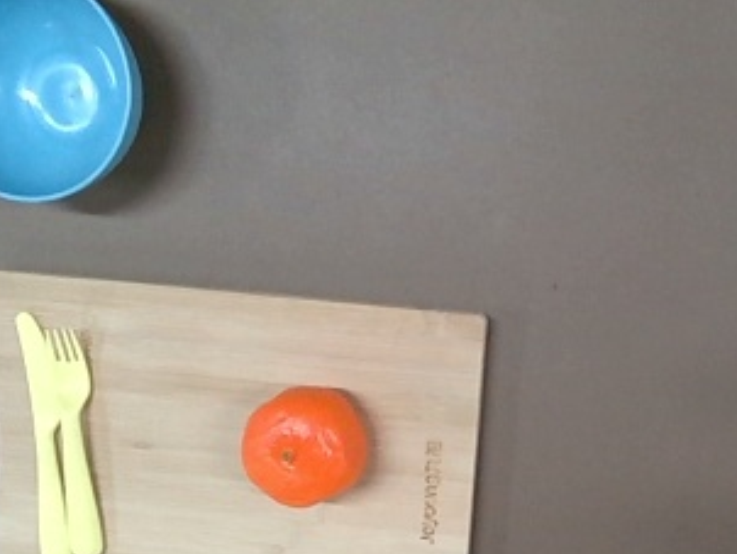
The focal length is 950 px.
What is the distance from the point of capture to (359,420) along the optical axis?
0.617 metres

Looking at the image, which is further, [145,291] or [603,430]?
[145,291]

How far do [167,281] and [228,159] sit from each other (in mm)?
90

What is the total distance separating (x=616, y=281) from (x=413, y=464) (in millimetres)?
176

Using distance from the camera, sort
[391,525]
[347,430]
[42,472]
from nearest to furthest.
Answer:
[347,430] < [391,525] < [42,472]

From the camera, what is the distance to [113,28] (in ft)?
1.970

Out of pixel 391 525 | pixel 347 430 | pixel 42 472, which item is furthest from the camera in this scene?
pixel 42 472

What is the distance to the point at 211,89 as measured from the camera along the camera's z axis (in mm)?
642

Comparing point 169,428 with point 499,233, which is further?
point 169,428

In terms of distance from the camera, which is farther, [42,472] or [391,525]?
[42,472]

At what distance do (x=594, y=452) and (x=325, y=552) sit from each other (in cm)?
19.2

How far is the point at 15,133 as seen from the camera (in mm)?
652

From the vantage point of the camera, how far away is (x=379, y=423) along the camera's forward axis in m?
0.616

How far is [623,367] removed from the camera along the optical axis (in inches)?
23.17

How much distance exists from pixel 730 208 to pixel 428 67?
8.16 inches

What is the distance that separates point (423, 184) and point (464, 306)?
0.266 feet

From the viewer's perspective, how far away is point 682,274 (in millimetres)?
578

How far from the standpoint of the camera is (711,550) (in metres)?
0.580

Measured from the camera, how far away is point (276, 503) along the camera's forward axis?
2.086ft

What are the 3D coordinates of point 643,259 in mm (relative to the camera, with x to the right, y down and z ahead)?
(172, -11, 583)

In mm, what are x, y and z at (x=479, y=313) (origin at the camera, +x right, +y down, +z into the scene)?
(72, 24, 608)

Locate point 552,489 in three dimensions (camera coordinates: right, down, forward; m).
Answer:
(0.120, 0.139, 0.602)

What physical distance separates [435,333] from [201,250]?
164mm
